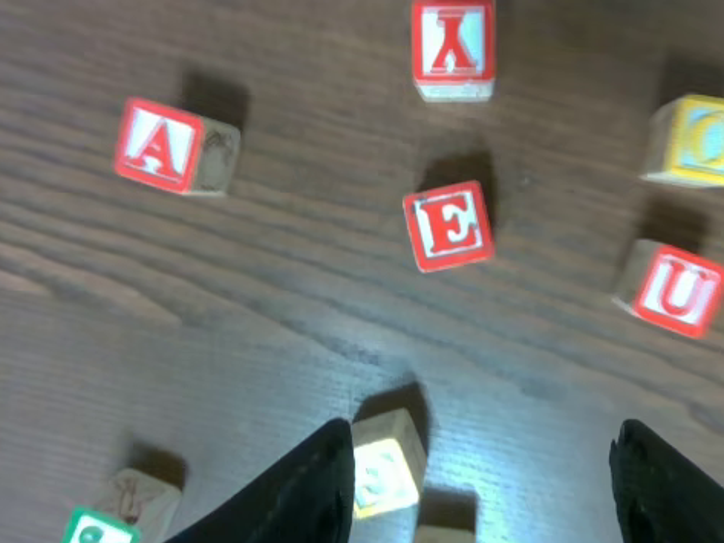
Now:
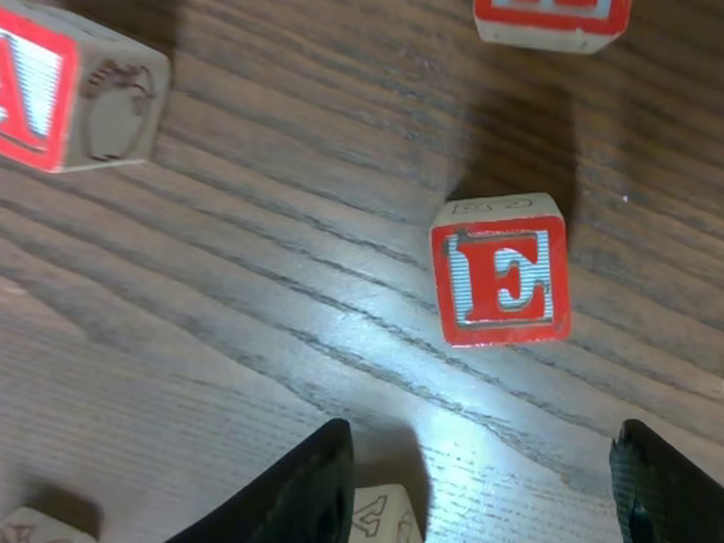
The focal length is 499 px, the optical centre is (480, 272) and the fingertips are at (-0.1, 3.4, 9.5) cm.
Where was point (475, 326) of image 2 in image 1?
[437, 256]
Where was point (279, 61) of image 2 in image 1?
[307, 126]
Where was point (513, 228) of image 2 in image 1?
[451, 192]
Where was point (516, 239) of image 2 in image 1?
[453, 198]
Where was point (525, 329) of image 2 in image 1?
[467, 253]
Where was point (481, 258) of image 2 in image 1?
[435, 212]
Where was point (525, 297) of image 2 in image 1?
[464, 233]
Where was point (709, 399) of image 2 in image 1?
[608, 313]
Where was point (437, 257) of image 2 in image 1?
[409, 217]
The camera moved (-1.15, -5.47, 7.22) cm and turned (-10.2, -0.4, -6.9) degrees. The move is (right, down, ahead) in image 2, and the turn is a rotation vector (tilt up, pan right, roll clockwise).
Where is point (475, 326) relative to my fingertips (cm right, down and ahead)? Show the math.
Same point in image 1: (437, 256)
Lens distortion: small
With the camera's turn undone = (437, 256) rotated by (10.2, 0.4, 6.9) degrees = (447, 161)
Parallax in y = 161 − 326 = -165 px
Pixels from centre = 161 − 272 = -111 px
Depth = (focal length × move down − pixels from centre × move ahead) / parallax = (499 × (-5.47) − (-111) × 7.22) / (-165) = (-2729.53 − (-801.42)) / (-165) = -1928.11 / (-165) = 11.7 cm
Right of the camera = (x − centre x) × depth / focal length = (475 − 480) × 11.7 / 499 = -0.1 cm
Down from the camera = (y − centre y) × depth / focal length = (326 − 272) × 11.7 / 499 = 1.3 cm
Offset = (right, down, depth) − fingertips = (-0.1, 1.3, 11.7) − (-0.1, 3.4, 9.5) = (0.0, -2.1, 2.2) cm
Between the fingers? no
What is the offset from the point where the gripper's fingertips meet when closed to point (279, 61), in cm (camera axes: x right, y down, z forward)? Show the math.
Same point in image 1: (307, 126)
Lens distortion: small
With the camera's turn undone = (307, 126) rotated by (10.2, 0.4, 6.9) degrees = (324, 2)
Parallax in y = 2 − 61 = -59 px
Pixels from centre = 2 − 272 = -270 px
Depth = (focal length × move down − pixels from centre × move ahead) / parallax = (499 × (-5.47) − (-270) × 7.22) / (-59) = (-2729.53 − (-1949.4)) / (-59) = -780.13 / (-59) = 13.2 cm
Right of the camera = (x − centre x) × depth / focal length = (279 − 480) × 13.2 / 499 = -5.3 cm
Down from the camera = (y − centre y) × depth / focal length = (61 − 272) × 13.2 / 499 = -5.6 cm
Offset = (right, down, depth) − fingertips = (-5.3, -5.6, 13.2) − (-0.1, 3.4, 9.5) = (-5.2, -9.0, 3.7) cm
Between the fingers? no
